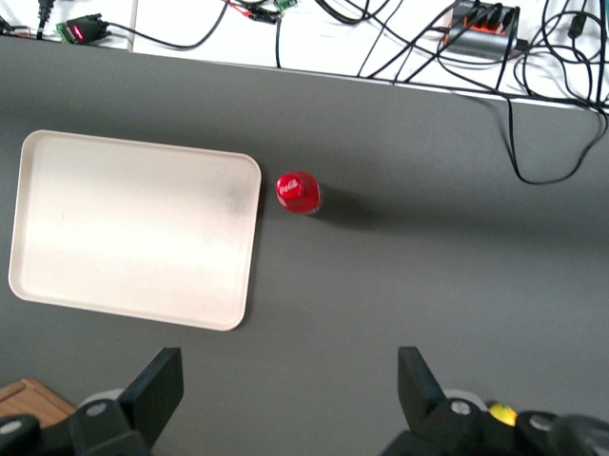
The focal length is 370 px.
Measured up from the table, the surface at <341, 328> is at 0 mm.
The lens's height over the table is 548 mm.
